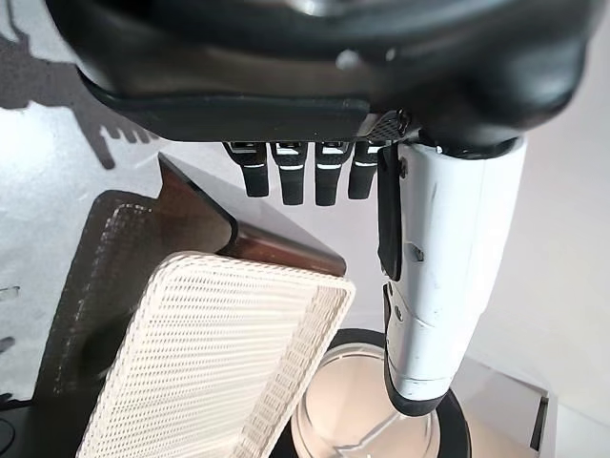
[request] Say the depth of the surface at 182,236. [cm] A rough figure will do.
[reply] 59 centimeters
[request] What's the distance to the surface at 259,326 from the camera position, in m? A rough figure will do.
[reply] 0.43 meters
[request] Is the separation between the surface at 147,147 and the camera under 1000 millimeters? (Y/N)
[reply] Y
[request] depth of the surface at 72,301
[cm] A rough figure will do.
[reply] 49 centimeters
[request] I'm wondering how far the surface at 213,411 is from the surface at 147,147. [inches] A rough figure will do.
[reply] 17 inches
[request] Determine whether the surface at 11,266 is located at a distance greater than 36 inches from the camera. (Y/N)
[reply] N
